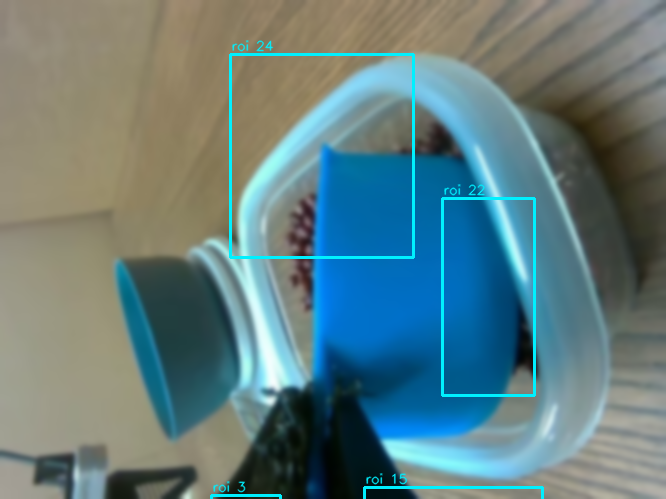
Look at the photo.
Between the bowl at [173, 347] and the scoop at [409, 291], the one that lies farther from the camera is the bowl.
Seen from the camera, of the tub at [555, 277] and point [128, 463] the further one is point [128, 463].
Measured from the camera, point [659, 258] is 136 mm away.
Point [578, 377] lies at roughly 92 mm from the camera.
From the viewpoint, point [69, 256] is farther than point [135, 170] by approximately 332 mm.
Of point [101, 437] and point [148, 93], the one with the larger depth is point [101, 437].
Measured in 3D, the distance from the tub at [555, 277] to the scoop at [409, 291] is 30 mm.
